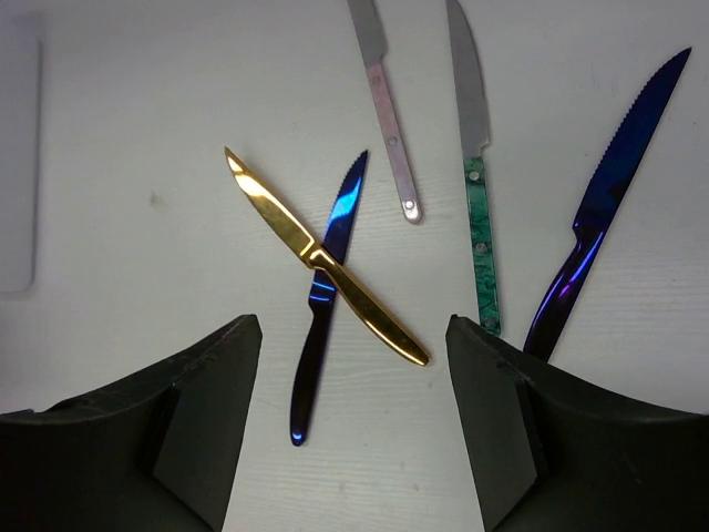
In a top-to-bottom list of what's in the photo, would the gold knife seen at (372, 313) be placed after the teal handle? Yes
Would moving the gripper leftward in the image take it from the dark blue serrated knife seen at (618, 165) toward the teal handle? Yes
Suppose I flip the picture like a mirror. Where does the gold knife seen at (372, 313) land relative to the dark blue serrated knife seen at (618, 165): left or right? Right
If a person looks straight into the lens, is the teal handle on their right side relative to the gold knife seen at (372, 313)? No
